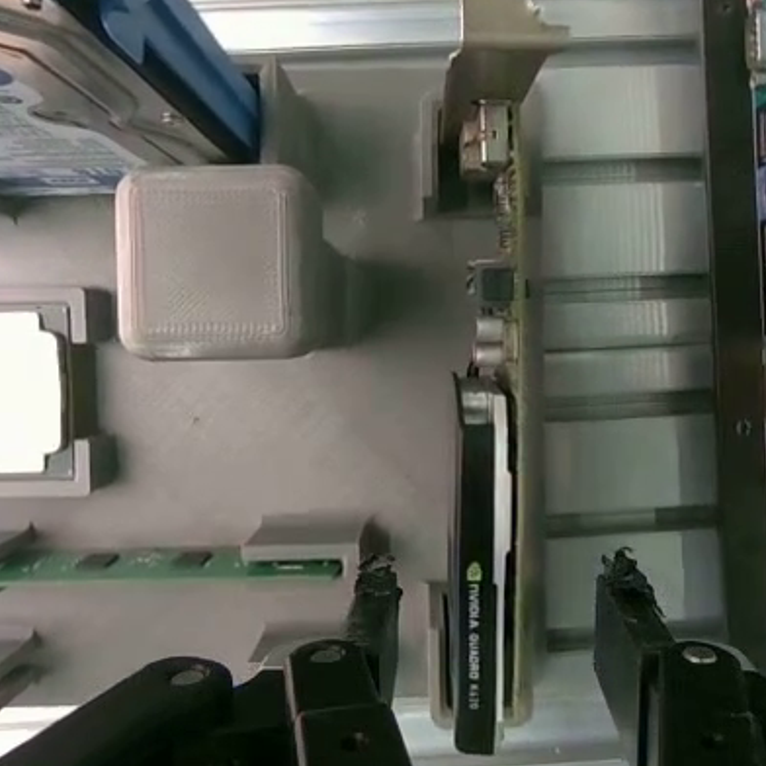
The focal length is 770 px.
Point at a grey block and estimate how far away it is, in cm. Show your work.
Position in the image: (215, 258)
Opposite edges: (231, 167), (231, 358)
Size in the image = 358 - 167 = 191 px
Real size ≈ 2.8 cm
Depth = focal length × real size / size in the image = 770 × 2.8 / 191 = 11.3 cm
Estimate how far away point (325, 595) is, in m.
0.254
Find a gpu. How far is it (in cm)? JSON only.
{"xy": [483, 528], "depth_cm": 18.0}
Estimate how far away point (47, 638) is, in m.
0.252
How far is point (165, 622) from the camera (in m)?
0.253
